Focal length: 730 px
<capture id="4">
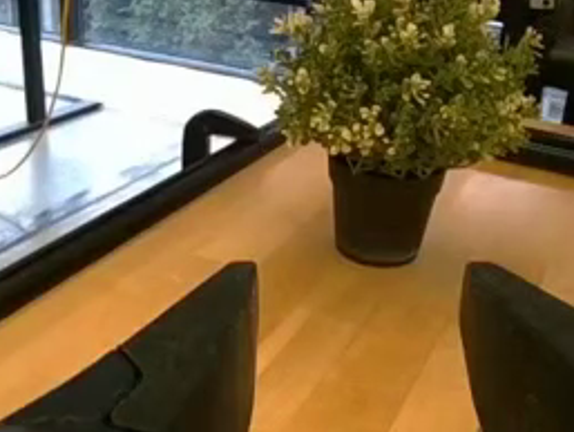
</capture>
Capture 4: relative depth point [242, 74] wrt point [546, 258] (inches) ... 126.9
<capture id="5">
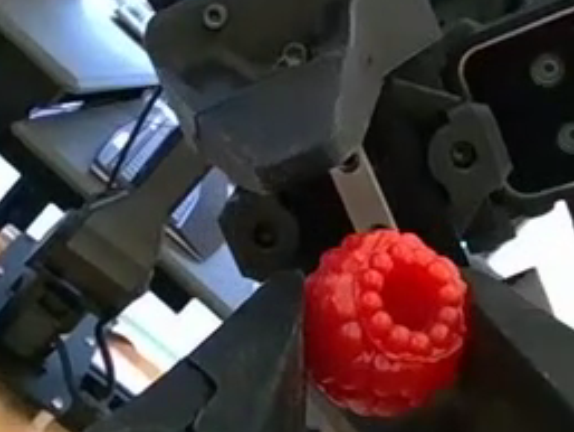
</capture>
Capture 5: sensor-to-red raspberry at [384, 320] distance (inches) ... 3.7
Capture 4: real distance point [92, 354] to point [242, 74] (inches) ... 136.7
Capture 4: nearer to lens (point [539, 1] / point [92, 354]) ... point [92, 354]
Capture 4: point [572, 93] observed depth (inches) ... 39.4
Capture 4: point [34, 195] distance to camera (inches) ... 100.0
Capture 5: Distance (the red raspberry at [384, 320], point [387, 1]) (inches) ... 3.5
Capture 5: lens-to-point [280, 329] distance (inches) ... 3.2
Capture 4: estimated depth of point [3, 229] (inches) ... 91.1
